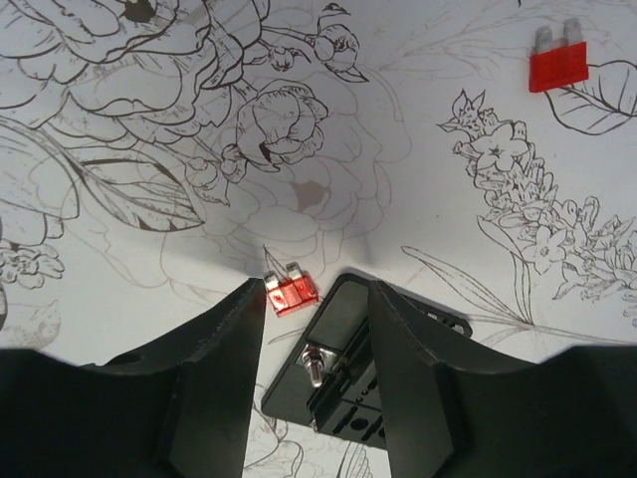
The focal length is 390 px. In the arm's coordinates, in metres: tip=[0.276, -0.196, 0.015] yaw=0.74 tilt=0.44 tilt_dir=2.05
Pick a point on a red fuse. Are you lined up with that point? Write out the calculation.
Red fuse: pixel (558, 67)
Going straight down, the gripper lands at: (300, 272)
Error right in the image ≈ 0.088 m
Error up in the image ≈ 0.078 m
Image right, in the arm's axes = (cos(yaw), sin(yaw)) = (cos(0.74), sin(0.74)) = (0.738, 0.674)
Image up, in the arm's axes = (-sin(yaw), cos(yaw)) = (-0.674, 0.738)
Move = error right * image right + error up * image up = 0.088 * (0.738, 0.674) + 0.078 * (-0.674, 0.738) = (0.012, 0.117) m
Goal = tip + move = (0.276, -0.196) + (0.012, 0.117) = (0.288, -0.079) m
Distance to move = sqrt(0.012^2 + 0.117^2) = 0.118 m
Lined up (within 0.02 m)? 0.118 >= 0.02, so no
